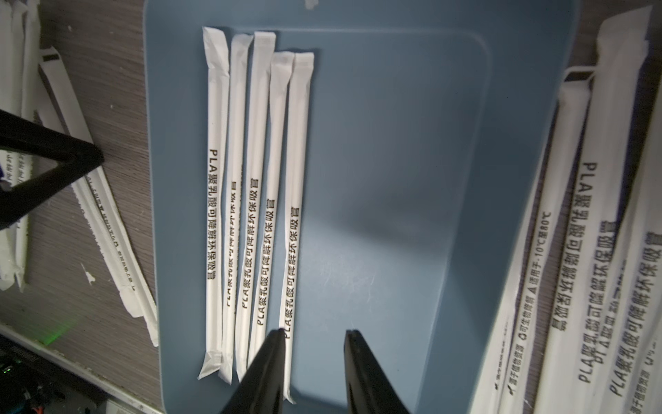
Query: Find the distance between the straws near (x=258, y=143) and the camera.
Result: 149 mm
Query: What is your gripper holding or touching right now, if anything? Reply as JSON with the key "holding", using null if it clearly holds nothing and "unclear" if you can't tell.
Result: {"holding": "unclear"}
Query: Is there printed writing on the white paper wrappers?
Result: Yes, there is dark printed writing.
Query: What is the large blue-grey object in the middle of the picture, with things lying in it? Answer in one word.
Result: Tray
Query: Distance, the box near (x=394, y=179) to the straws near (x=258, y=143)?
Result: 88 mm
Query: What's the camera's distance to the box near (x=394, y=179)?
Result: 139 mm
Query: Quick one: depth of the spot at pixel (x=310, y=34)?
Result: 131 mm
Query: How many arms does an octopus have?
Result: An octopus has eight arms.
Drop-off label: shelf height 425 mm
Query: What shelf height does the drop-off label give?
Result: The label gives a shelf height of 425 mm.
